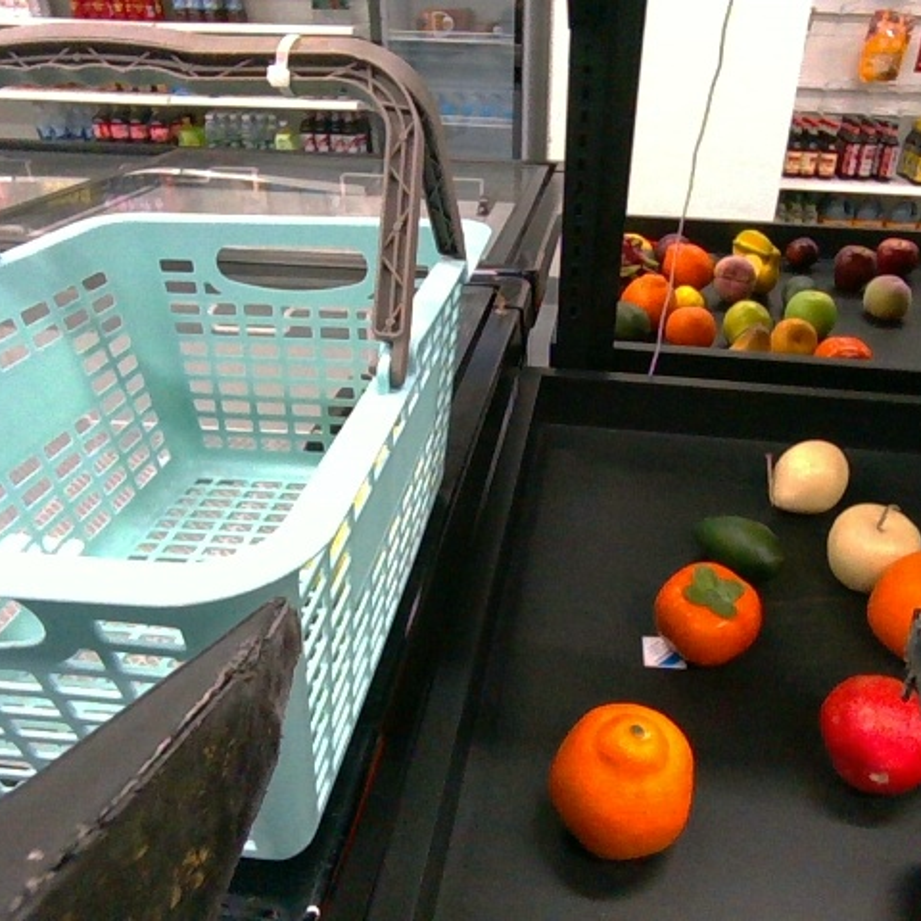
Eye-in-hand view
Q1. i need the depth for the light-blue basket at (152,442)
No need to be exact. Reply in plain English.
A1. Relative to the camera, the light-blue basket at (152,442) sits at a depth of 549 mm.

Q2. Could you tell me the width of the orange at (622,779)? No need to be exact. Reply in plain English.
A2. Measured across, the orange at (622,779) comes to 90 mm.

